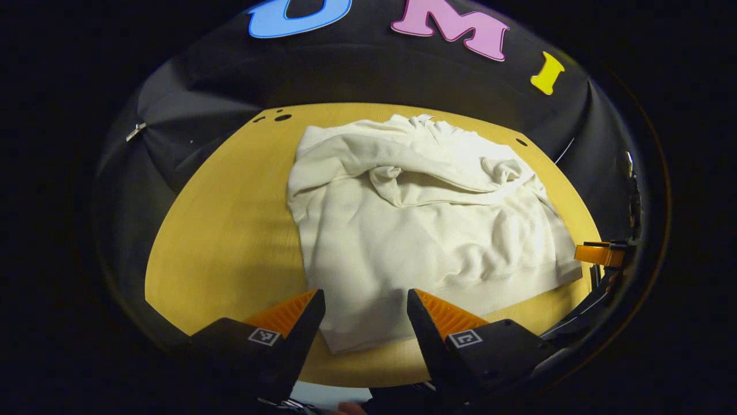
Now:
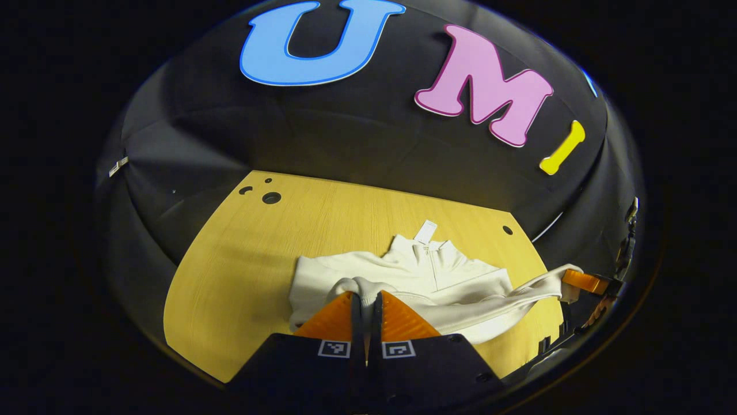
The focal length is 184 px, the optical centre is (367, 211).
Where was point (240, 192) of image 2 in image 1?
[254, 122]
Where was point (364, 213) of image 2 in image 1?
[364, 112]
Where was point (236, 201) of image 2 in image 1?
[249, 127]
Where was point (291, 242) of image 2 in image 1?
[299, 131]
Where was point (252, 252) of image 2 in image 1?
[265, 143]
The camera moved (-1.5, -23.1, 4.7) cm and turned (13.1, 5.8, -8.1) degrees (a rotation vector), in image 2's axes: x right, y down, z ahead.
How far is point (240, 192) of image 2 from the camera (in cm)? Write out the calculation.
In image 1: (254, 122)
Lens distortion: too large to triangulate
Depth: about 45.2 cm
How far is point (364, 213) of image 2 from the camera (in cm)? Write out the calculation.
In image 1: (364, 112)
Lens distortion: too large to triangulate
Depth: about 50.0 cm
